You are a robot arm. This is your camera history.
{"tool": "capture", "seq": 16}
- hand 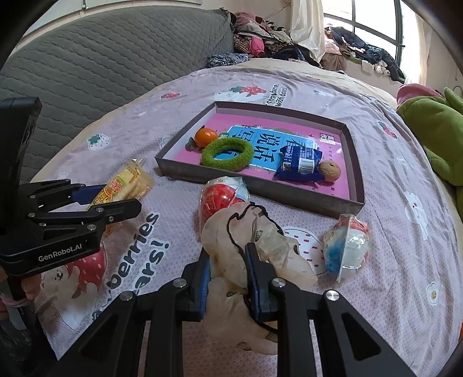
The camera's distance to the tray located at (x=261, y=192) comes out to 21.8 cm.
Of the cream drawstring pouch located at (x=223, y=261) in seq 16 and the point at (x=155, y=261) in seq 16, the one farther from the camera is the point at (x=155, y=261) in seq 16.
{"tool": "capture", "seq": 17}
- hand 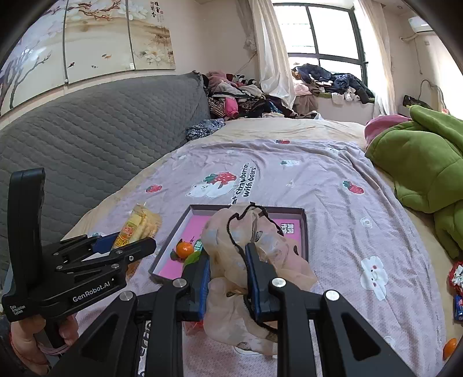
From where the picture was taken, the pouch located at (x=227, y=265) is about 10.2 cm away.
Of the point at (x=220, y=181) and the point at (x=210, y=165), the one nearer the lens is the point at (x=220, y=181).
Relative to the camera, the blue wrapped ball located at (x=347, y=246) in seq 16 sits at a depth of 12.3 cm.
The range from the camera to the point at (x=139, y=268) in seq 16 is 17.0 cm.
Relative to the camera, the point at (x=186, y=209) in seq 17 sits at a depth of 51.5 cm.
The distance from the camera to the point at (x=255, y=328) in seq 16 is 7.5 cm.
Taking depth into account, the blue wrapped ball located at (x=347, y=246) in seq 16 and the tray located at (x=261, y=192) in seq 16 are 12.3 cm apart.
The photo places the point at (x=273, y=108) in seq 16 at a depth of 33.7 cm.
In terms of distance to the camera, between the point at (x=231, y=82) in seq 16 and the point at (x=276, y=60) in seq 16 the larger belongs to the point at (x=276, y=60) in seq 16.
